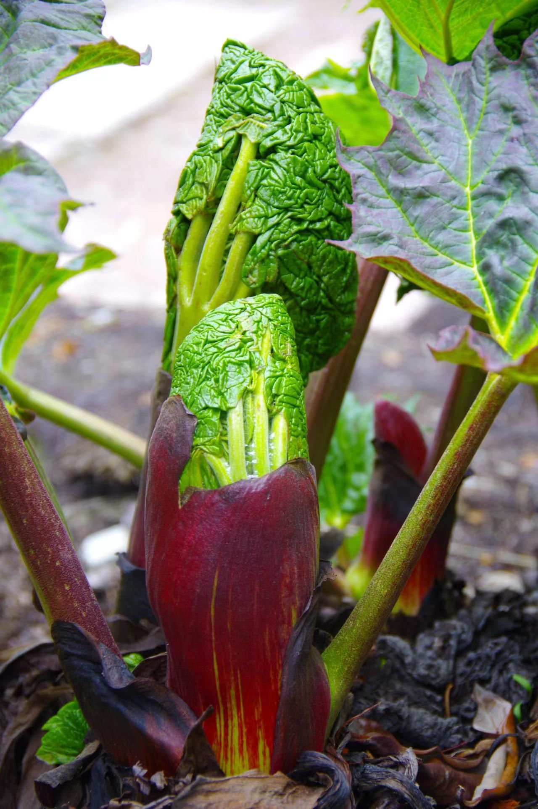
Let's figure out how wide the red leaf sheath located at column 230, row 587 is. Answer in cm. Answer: 5.6 cm
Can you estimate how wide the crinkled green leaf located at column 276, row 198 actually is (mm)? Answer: 70 mm or so.
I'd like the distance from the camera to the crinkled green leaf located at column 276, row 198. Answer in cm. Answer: 43.9 cm or so.
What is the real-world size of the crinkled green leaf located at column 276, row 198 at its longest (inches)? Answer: Around 4.9 in, longest side.
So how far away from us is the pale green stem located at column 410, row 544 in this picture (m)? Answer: About 0.414 m from the camera.
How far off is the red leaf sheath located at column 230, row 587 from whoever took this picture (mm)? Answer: Maybe 399 mm.
